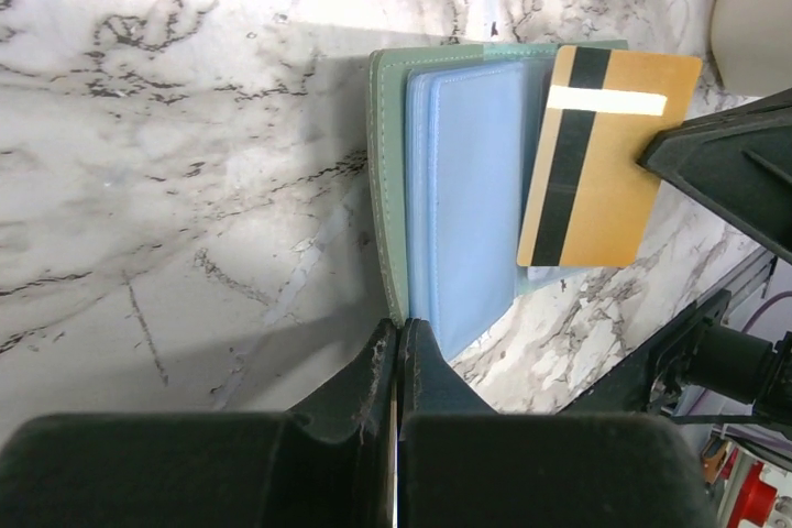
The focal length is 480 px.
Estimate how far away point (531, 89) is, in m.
0.162
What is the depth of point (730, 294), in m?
0.524
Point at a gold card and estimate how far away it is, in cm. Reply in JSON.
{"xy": [595, 154], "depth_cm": 17.6}
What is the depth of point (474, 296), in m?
0.169
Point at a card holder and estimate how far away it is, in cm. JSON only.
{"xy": [386, 187], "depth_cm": 12.5}
